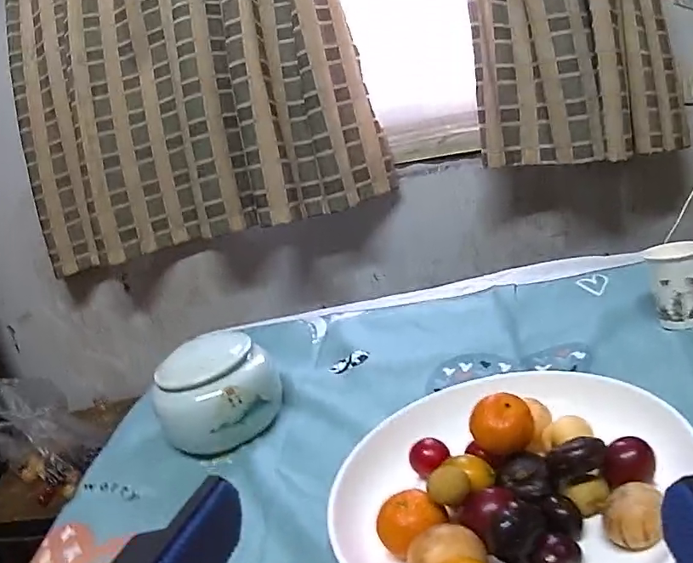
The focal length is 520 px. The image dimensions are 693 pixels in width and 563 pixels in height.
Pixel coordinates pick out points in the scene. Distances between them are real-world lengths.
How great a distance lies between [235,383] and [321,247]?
29.48 inches

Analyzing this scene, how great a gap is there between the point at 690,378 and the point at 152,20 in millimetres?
1225

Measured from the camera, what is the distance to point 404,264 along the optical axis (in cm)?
119.7

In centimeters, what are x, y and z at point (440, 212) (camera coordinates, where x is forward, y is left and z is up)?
(115.0, -20.6, 15.6)

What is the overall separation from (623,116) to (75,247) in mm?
1278

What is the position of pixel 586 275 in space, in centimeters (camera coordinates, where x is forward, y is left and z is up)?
(63.2, -31.0, 1.2)

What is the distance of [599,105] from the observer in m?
0.886

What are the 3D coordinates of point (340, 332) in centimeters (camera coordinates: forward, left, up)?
(66.6, 0.8, -6.4)

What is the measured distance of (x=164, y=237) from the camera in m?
1.190

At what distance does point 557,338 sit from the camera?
1.690ft

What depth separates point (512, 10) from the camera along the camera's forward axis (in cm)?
90.9

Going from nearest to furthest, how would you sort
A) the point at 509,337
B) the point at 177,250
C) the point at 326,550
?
1. the point at 326,550
2. the point at 509,337
3. the point at 177,250

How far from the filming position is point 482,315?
603 millimetres

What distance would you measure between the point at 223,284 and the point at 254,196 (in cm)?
28.3

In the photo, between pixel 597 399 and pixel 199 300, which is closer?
pixel 597 399

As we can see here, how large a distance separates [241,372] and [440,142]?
2.592ft

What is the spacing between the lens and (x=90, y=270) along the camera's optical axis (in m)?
1.275

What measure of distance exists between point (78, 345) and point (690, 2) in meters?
1.808

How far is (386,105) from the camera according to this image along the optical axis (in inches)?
43.55

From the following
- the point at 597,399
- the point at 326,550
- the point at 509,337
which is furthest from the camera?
the point at 509,337

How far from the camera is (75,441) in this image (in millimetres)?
999

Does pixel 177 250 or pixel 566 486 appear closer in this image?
pixel 566 486

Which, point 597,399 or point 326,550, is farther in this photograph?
point 597,399
